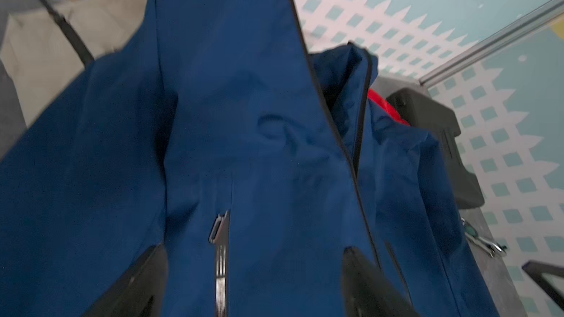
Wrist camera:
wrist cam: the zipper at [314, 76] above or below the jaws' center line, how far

0.7 centimetres up.

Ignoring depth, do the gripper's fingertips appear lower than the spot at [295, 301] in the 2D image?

No.

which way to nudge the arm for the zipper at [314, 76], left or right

Right.

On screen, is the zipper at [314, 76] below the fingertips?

No.

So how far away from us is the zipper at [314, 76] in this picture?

28.6 centimetres.

